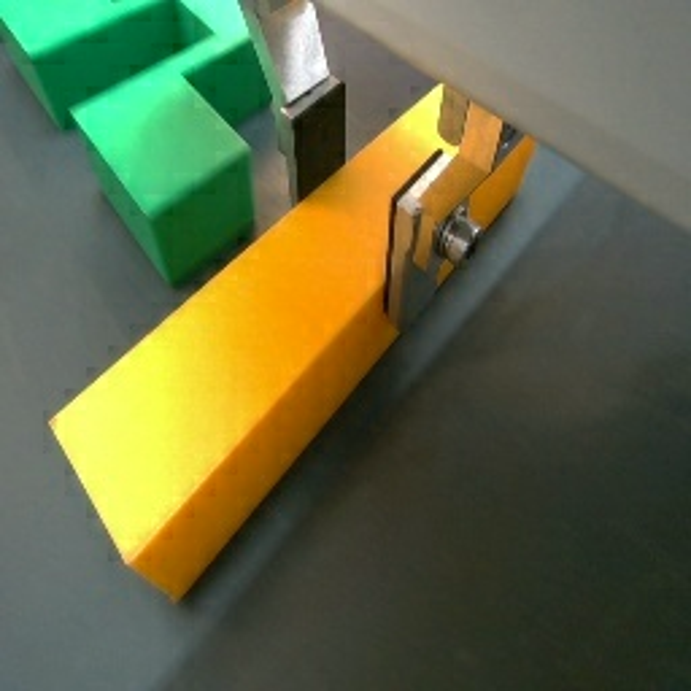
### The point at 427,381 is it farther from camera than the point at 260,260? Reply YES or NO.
YES

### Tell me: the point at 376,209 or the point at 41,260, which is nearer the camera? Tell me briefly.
The point at 376,209, by the look of it.

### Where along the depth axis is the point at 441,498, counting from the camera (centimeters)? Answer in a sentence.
That's 14.0 cm.

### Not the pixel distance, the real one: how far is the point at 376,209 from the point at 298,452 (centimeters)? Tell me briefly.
Best guess: 6.4 cm.

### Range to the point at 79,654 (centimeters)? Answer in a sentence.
It's roughly 11.7 cm from the lens.

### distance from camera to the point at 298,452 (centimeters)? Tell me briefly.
About 13.7 cm.

